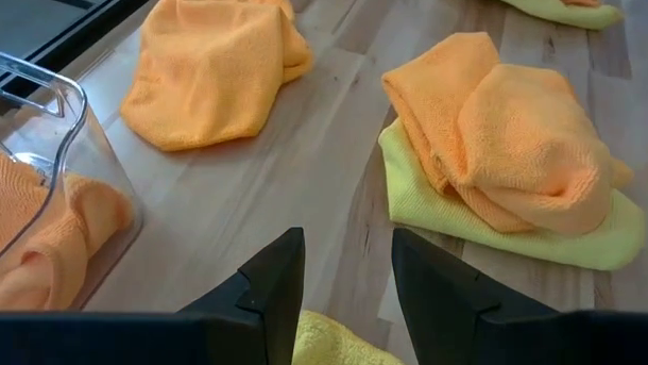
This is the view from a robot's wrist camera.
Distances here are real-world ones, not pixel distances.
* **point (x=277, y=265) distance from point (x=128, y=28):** 42 cm.
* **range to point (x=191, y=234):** 25 cm.
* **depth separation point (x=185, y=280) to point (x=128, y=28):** 15 cm.
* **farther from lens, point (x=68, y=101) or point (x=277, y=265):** Point (x=68, y=101).
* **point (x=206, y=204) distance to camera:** 26 cm.
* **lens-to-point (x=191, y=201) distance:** 26 cm.
